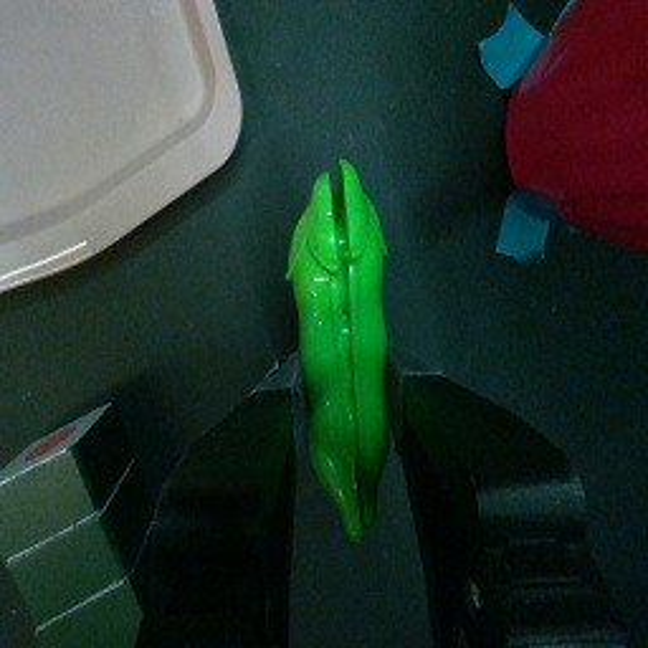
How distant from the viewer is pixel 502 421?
9.0cm

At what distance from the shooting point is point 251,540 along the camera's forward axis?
0.230 feet

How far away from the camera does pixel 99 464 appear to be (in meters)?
0.151

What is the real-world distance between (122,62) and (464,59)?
0.465ft

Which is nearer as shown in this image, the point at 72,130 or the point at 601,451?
the point at 72,130

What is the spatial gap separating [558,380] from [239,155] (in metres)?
0.171

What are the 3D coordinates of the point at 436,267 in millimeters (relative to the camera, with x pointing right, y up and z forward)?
(51, 19, 182)

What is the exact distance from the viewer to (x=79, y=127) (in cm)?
15.7

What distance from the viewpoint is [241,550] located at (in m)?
0.070

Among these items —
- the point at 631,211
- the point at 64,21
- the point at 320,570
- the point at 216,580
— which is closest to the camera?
the point at 216,580

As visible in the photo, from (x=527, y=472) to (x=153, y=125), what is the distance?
15.9cm

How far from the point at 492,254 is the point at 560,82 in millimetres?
64

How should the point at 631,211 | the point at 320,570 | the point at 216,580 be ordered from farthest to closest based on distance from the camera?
the point at 320,570 > the point at 631,211 > the point at 216,580

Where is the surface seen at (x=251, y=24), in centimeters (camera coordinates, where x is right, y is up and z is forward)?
(-3.0, 9.1, 16.1)

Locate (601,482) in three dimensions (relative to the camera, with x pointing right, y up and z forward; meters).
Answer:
(0.144, -0.063, 0.206)

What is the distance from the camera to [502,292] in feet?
0.612

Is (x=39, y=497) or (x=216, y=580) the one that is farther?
(x=39, y=497)

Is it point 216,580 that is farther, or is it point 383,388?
point 383,388

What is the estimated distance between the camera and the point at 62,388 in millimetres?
169

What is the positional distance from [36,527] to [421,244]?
0.172 meters

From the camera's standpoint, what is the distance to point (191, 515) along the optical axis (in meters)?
0.071

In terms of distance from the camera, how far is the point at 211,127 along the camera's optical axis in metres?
0.155

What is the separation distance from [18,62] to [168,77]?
0.055m
